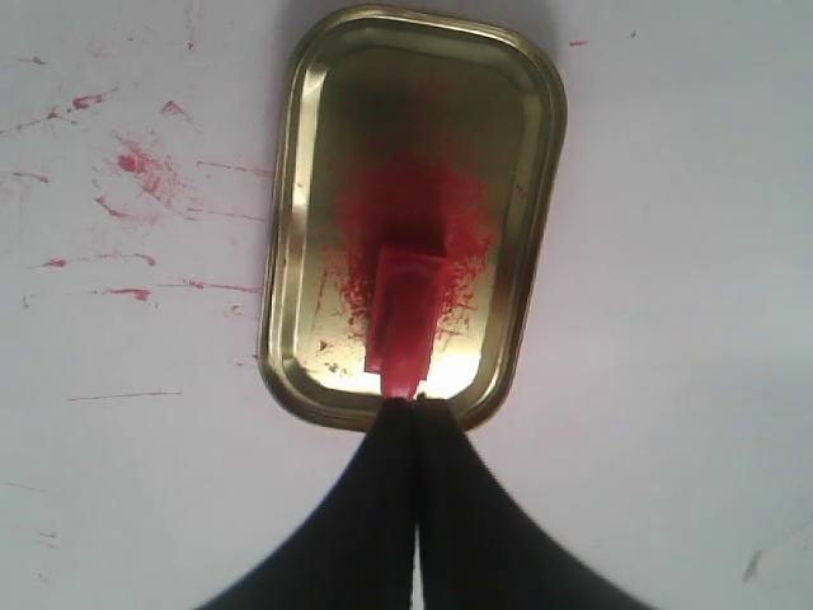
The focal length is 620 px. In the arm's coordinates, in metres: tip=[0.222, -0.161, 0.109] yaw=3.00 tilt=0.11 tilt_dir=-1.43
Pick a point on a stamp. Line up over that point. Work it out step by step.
Stamp: at (407, 318)
Going straight down, the gripper lands at: (417, 321)
Error right in the picture ≈ -0.003 m
Error up in the picture ≈ 0.001 m
Picture right, in the arm's axes = (cos(yaw), sin(yaw)) = (cos(3.00), sin(3.00)) = (-0.990, 0.141)
Picture up, in the arm's axes = (-sin(yaw), cos(yaw)) = (-0.141, -0.990)
Move = error right × picture right + error up × picture up = -0.003 × (-0.990, 0.141) + 0.001 × (-0.141, -0.990) = (0.003, -0.001) m
Target = tip + move = (0.222, -0.161) + (0.003, -0.001) = (0.225, -0.162) m
Length of the move = √(0.003² + (-0.001)²) = 0.003 m
Lined up to begin with (within 0.02 m)? 0.003 < 0.02, so yes
